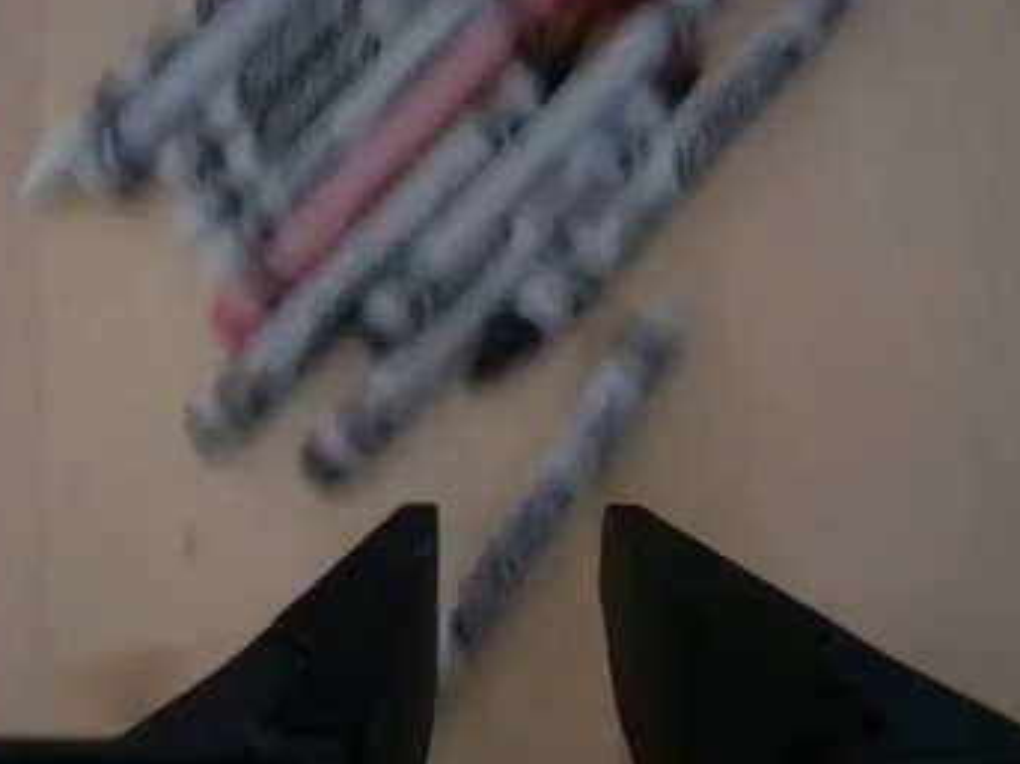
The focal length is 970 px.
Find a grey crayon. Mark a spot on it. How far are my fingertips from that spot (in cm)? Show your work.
Where the fingertips would meet: at (529, 554), depth ≈ 11.0 cm
Grey crayon: at (260, 379), depth ≈ 15.5 cm
Ahead = object depth - fingertip depth = 15.5 - 11.0 = 4.5 cm
Right of the fingertips ≈ -3.9 cm
Down from the fingertips ≈ -2.0 cm
Total distance = √(ahead² + right² + down²) = √(4.5² + (-3.9)² + (-2.0)²) = 6.3 cm
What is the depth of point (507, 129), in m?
0.155
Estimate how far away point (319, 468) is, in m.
0.151
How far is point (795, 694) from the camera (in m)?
0.064
